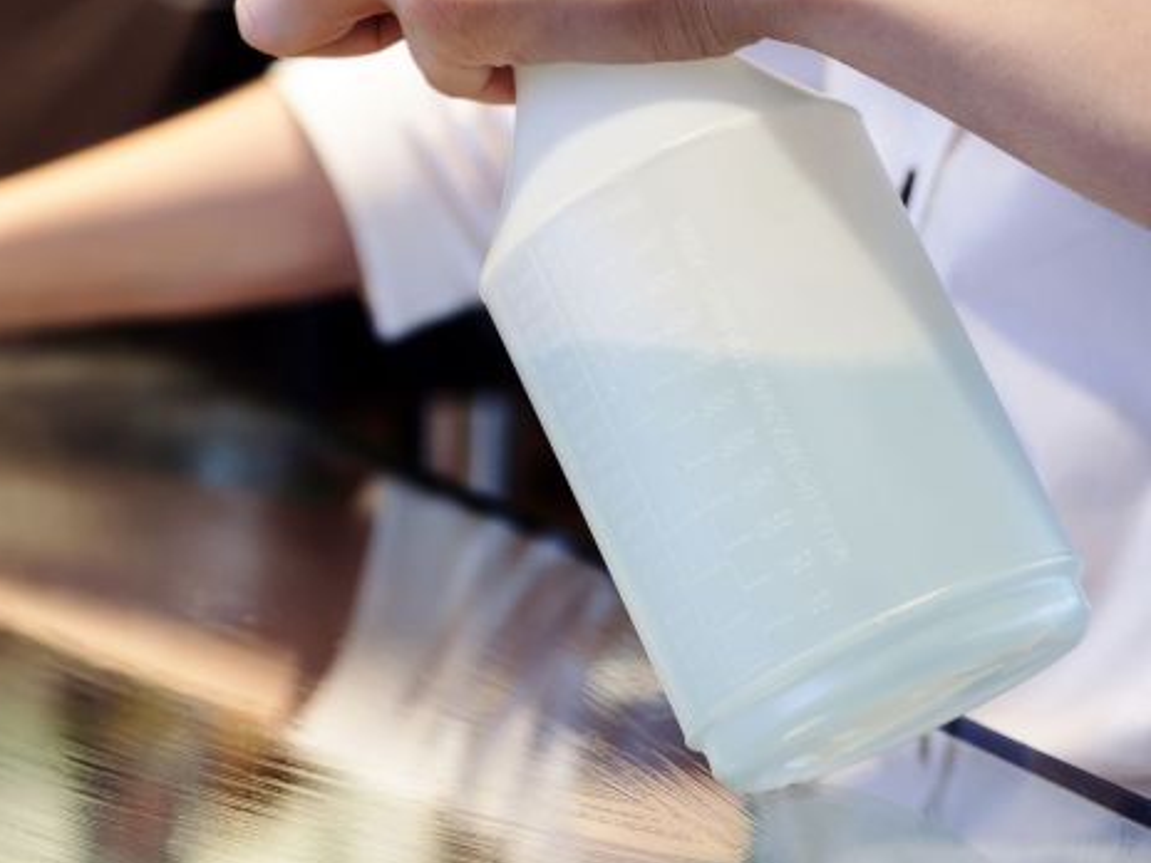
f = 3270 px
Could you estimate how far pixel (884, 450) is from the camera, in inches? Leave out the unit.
30.6
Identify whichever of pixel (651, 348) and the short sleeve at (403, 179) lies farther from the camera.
short sleeve at (403, 179)
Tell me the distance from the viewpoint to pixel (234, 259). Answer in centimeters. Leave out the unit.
123.2
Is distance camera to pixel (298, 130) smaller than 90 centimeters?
Nope
